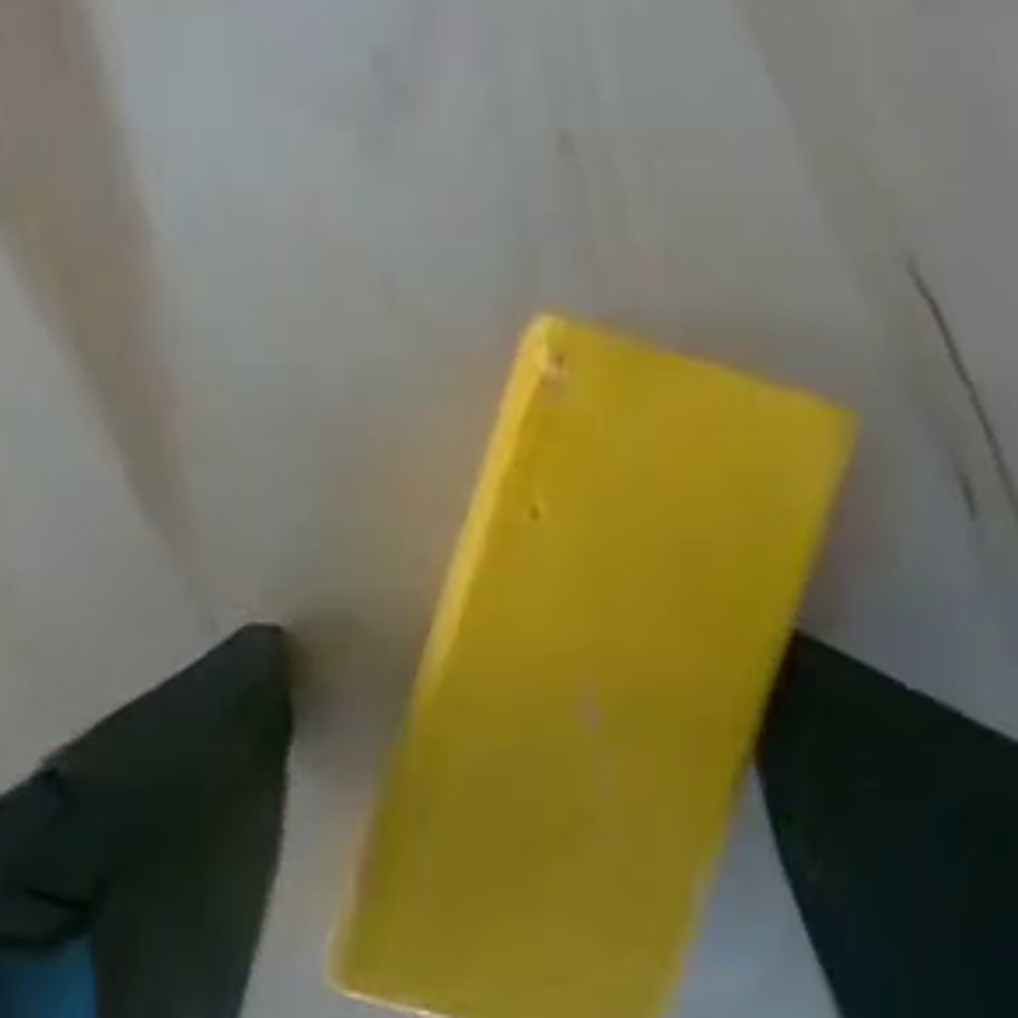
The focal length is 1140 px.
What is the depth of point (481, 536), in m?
0.09
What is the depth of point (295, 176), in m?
0.10
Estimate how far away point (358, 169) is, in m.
0.10
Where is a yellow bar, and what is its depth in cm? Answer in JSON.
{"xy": [606, 690], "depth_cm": 9.1}
